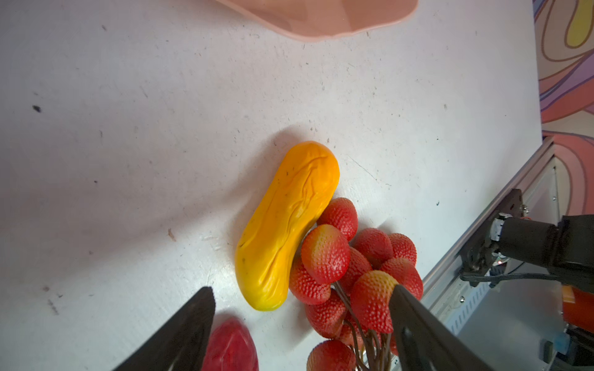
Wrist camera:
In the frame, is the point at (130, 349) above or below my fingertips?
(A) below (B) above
(A) below
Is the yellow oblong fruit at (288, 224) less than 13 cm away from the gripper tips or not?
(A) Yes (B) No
(A) Yes
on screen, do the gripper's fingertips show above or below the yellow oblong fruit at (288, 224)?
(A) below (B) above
(A) below
